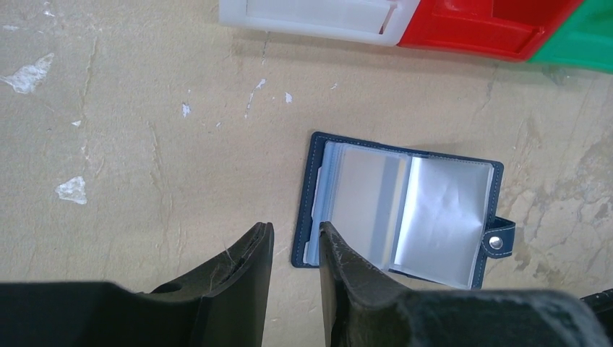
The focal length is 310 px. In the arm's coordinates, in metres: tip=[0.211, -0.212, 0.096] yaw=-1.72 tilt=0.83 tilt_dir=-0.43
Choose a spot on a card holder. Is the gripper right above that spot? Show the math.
Card holder: pixel (407, 200)
Where the gripper would land: (266, 205)
Gap right in the image ~ 0.112 m
Gap up in the image ~ 0.001 m
Image right, in the arm's axes = (cos(yaw), sin(yaw)) = (cos(-1.72), sin(-1.72)) = (-0.149, -0.989)
Image up, in the arm's axes = (-sin(yaw), cos(yaw)) = (0.989, -0.149)
Move = gap right * image right + gap up * image up = 0.112 * (-0.149, -0.989) + 0.001 * (0.989, -0.149) = (-0.016, -0.111) m
Target = tip + move = (0.211, -0.212) + (-0.016, -0.111) = (0.195, -0.323) m
Distance to move = sqrt((-0.016)**2 + (-0.111)**2) = 0.112 m
Lined up (within 0.02 m)? 0.112 >= 0.02, so no
